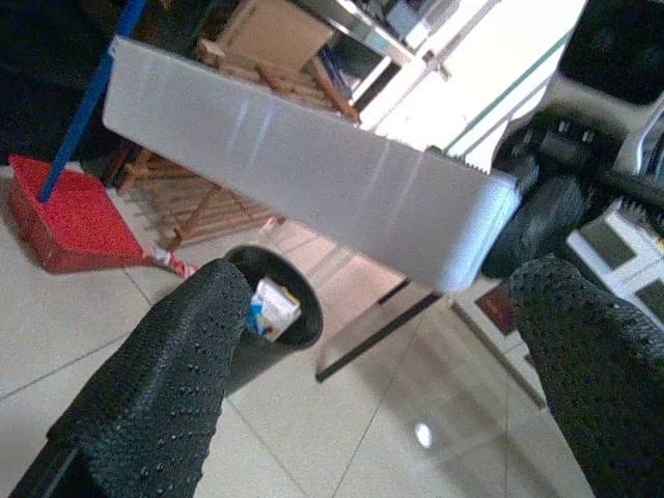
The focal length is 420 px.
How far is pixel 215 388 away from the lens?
0.262ft

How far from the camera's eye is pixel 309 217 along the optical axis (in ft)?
0.42

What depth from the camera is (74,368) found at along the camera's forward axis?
715 millimetres

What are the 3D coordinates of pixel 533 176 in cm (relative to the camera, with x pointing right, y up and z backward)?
(7.8, 2.9, -16.4)

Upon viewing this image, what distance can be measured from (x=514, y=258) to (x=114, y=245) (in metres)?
0.92

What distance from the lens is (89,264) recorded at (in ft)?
2.70

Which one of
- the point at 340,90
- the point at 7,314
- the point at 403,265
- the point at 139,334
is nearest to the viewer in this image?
the point at 139,334

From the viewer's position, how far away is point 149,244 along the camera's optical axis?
98.4cm

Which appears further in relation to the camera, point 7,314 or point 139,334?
point 7,314

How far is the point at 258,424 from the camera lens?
90.3 centimetres

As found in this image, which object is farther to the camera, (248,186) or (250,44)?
(250,44)

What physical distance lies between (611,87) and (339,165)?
0.12 m

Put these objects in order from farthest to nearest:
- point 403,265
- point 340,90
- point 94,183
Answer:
point 340,90 → point 94,183 → point 403,265

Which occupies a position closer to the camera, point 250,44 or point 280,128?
point 280,128

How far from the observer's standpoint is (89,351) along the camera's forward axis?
0.75 m

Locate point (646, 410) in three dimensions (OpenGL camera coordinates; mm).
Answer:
(45, -23, -61)

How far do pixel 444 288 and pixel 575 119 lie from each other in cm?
11.1

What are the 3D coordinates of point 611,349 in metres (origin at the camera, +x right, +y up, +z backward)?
(0.045, -0.016, -0.067)

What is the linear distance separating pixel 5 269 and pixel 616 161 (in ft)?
2.94

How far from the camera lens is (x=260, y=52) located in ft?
3.40

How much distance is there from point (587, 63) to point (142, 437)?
0.19 meters

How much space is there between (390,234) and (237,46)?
0.98 meters

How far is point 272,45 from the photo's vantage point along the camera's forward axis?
1.04 meters
